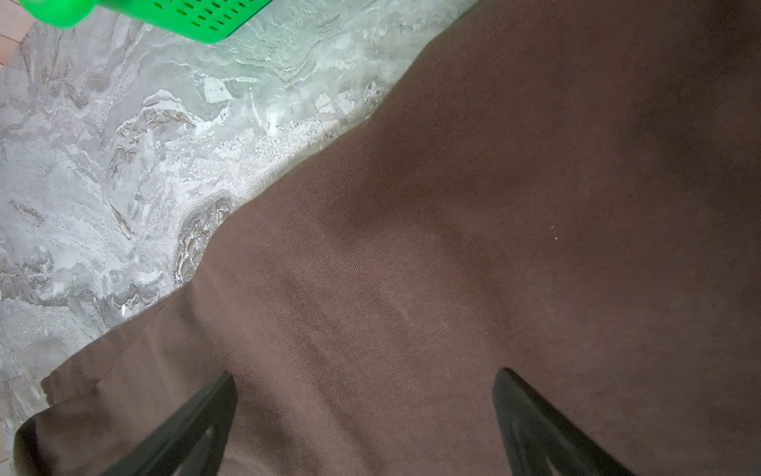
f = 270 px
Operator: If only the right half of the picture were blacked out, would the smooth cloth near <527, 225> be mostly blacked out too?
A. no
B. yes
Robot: B
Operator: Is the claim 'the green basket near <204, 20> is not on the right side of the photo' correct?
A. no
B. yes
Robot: B
